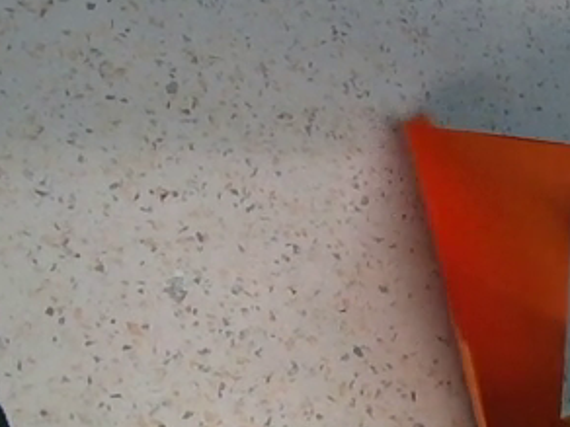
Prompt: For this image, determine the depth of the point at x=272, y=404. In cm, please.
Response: Maybe 26.9 centimetres.

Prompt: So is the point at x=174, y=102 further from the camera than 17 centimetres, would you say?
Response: Yes

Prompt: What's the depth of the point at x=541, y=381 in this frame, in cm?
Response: Somewhere near 30.0 centimetres.

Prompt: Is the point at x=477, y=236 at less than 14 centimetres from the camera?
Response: No

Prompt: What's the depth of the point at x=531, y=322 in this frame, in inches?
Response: I'd say 12.0 inches.

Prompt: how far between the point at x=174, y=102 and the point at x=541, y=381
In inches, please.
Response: It's about 7.1 inches.

